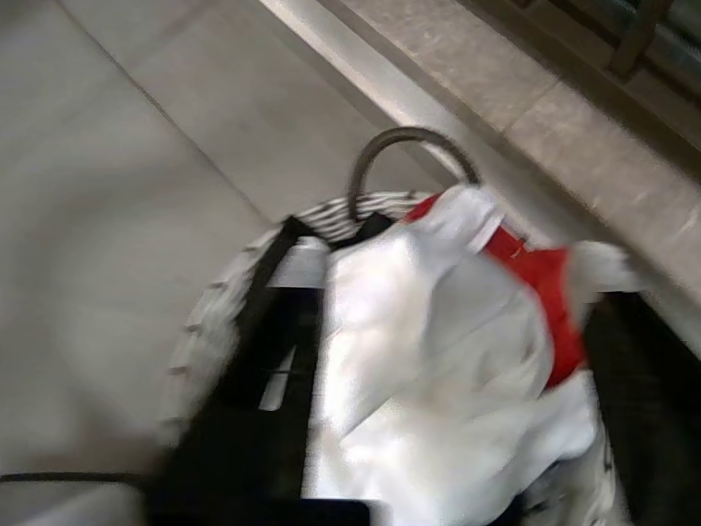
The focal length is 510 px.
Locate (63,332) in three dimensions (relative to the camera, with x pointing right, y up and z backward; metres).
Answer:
(-0.444, -0.110, -0.854)

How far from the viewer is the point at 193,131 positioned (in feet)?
3.07

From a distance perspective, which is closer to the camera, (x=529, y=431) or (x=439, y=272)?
(x=439, y=272)

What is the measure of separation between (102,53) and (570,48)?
0.88 m

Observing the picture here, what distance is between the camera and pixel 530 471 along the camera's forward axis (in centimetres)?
35.7

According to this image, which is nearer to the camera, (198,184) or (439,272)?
(439,272)

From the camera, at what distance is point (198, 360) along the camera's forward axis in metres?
0.47

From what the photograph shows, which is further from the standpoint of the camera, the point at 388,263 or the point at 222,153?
the point at 222,153

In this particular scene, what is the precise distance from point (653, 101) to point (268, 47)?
711mm

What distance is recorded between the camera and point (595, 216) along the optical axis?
1.605 ft

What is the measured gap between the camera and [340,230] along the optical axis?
49.2 centimetres

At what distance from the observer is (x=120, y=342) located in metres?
0.83

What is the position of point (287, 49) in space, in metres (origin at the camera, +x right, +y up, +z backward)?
(-0.110, 0.387, -0.957)

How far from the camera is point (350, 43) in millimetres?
772

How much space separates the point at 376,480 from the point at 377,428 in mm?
41

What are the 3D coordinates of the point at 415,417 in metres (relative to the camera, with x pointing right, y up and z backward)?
(0.038, -0.090, -0.295)

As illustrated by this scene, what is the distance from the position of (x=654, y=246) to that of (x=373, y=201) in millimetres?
275

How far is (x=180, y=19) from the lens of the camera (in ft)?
3.36

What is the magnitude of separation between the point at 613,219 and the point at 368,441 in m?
0.34

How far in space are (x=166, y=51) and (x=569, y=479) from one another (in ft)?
3.20

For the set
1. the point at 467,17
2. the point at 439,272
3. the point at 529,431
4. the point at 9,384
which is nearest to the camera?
the point at 439,272

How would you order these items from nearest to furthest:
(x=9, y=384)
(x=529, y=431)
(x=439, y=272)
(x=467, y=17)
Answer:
(x=439, y=272), (x=529, y=431), (x=467, y=17), (x=9, y=384)

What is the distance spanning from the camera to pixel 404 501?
322 mm
